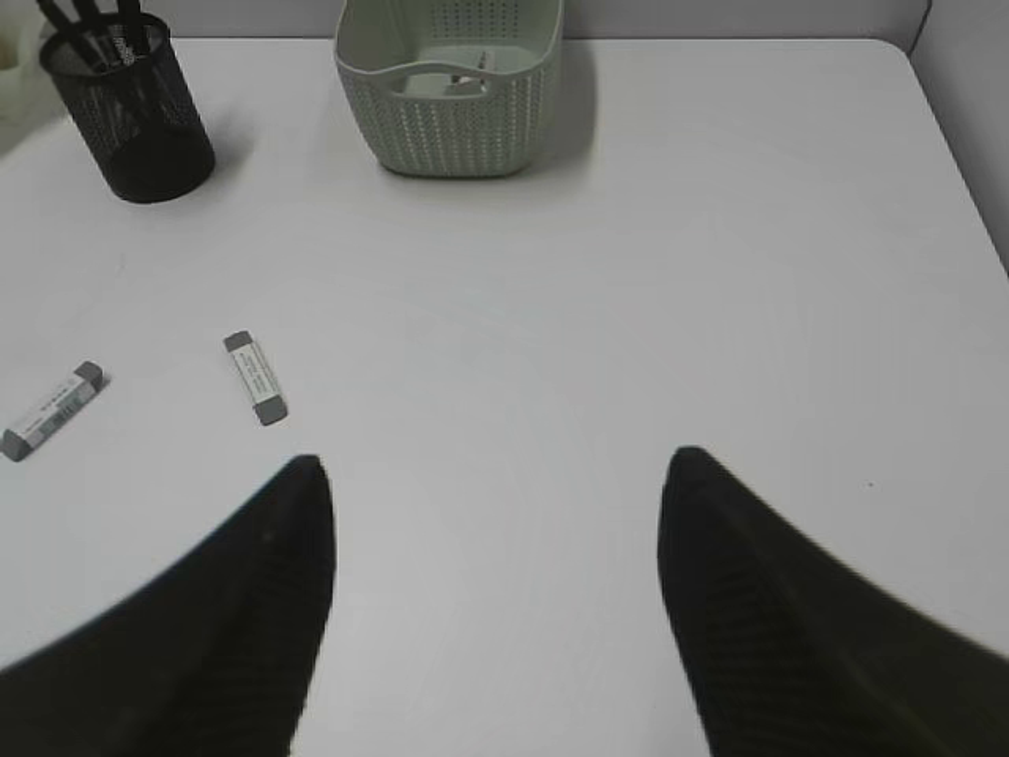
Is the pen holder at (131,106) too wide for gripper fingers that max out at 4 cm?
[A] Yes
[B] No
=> [A] Yes
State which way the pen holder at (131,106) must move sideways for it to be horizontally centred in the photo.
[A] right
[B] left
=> [A] right
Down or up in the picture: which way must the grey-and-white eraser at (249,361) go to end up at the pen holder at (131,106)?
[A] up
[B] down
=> [A] up
